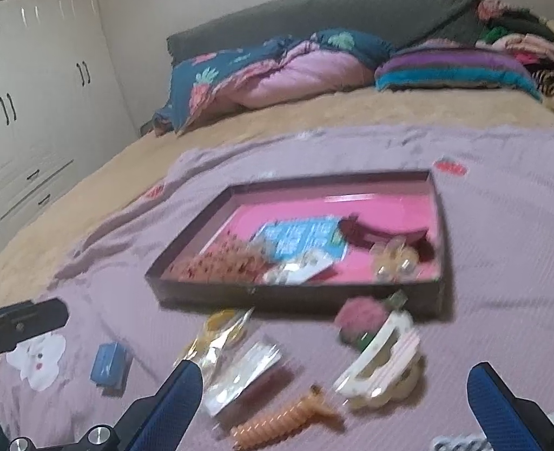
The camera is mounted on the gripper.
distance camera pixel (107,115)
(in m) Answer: I'd estimate 2.520 m.
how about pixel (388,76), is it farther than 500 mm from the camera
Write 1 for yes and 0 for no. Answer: 1
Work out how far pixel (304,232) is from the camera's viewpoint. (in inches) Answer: About 15.8 in from the camera.
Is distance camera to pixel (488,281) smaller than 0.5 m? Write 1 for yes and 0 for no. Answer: 1
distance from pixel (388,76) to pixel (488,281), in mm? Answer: Around 1092 mm.
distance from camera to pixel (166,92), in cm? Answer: Close to 255.6 cm.
